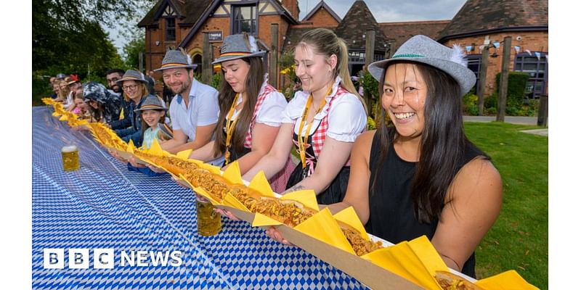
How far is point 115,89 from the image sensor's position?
15.5 feet

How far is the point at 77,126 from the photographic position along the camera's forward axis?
418 centimetres

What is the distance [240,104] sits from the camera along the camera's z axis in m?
2.22

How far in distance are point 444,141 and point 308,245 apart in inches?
23.3

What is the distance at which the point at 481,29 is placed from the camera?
875 cm

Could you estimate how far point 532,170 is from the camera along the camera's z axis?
4215 millimetres

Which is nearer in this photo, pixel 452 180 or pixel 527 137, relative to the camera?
pixel 452 180

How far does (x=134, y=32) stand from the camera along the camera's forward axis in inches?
202

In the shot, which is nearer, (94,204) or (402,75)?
(402,75)

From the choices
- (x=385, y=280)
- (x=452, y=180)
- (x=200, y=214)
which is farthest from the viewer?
(x=200, y=214)

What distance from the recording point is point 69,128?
4410 mm

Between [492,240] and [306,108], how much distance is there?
2201 mm

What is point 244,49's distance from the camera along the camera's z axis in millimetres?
2170

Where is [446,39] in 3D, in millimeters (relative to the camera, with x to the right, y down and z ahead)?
(5116, -3470, 10969)

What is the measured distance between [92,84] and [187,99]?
260 cm

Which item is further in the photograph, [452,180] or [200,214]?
[200,214]

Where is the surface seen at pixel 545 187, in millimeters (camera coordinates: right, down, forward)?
(2858, 477, 3750)

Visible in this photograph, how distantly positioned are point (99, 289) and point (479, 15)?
32.8 feet

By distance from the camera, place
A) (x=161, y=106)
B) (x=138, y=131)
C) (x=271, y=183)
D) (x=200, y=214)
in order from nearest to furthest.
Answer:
(x=200, y=214) → (x=271, y=183) → (x=161, y=106) → (x=138, y=131)

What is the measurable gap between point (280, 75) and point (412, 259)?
8427 millimetres

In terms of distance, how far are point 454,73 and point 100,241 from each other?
1.48 metres

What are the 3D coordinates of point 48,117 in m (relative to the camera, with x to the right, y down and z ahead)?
(-4.04, -0.47, 5.57)

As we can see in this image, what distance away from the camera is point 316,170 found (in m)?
1.67
